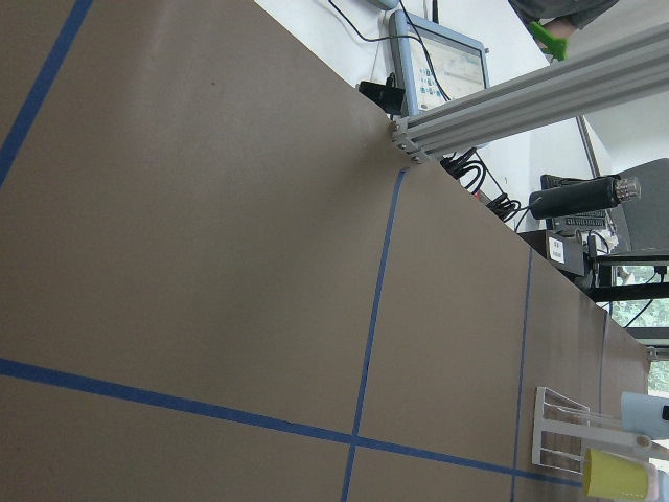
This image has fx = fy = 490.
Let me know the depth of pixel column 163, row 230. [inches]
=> 16.1 inches
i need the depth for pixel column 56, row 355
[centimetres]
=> 34.2 centimetres
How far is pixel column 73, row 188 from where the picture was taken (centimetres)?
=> 36.1 centimetres
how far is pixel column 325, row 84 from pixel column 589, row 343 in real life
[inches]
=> 34.5 inches
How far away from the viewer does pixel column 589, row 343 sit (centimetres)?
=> 108.9 centimetres
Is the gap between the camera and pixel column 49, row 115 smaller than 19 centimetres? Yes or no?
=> No
